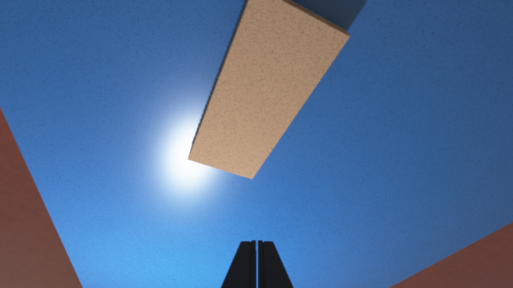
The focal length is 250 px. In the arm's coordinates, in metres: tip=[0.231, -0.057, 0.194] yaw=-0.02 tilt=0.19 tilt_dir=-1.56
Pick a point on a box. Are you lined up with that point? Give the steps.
Box: pixel (263, 83)
Going straight down, the gripper lands at: (255, 69)
Offset right in the picture ≈ 0.009 m
Offset up in the picture ≈ -0.017 m
Picture right, in the arm's axes = (cos(yaw), sin(yaw)) = (cos(-0.02), sin(-0.02)) = (1.000, -0.020)
Picture up, in the arm's axes = (-sin(yaw), cos(yaw)) = (0.020, 1.000)
Move = offset right × picture right + offset up × picture up = 0.009 × (1.000, -0.020) + (-0.017) × (0.020, 1.000) = (0.009, -0.017) m
New position = tip + move = (0.231, -0.057) + (0.009, -0.017) = (0.240, -0.074) m
Distance to move = √(0.009² + (-0.017)²) = 0.019 m
Lined up (within 0.02 m)? 0.019 < 0.02, so yes
